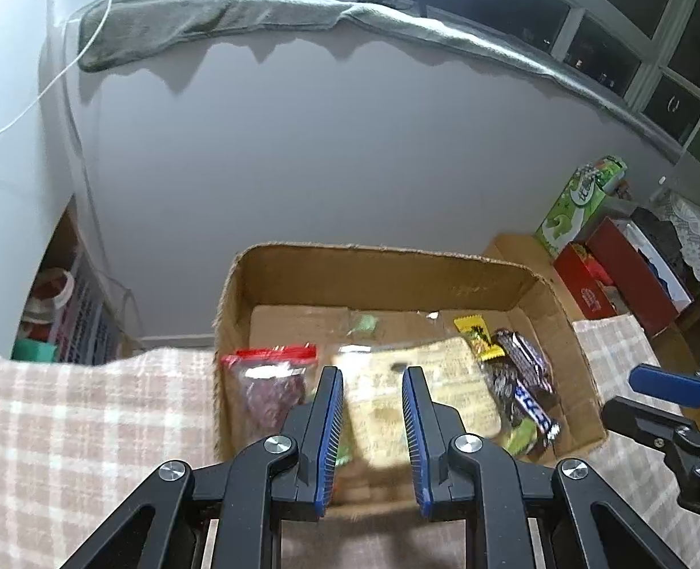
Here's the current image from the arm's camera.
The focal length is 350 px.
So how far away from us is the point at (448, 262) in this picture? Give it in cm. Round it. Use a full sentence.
The point at (448, 262) has a depth from the camera of 27 cm.

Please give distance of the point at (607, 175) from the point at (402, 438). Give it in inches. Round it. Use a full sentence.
The Euclidean distance from the point at (607, 175) to the point at (402, 438) measures 33 in.

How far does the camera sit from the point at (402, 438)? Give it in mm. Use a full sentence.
The camera is separated from the point at (402, 438) by 194 mm.

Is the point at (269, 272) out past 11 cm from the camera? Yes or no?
yes

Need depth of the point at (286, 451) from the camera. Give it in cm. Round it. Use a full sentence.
The depth of the point at (286, 451) is 8 cm.

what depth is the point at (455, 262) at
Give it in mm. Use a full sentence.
The point at (455, 262) has a depth from the camera of 273 mm.

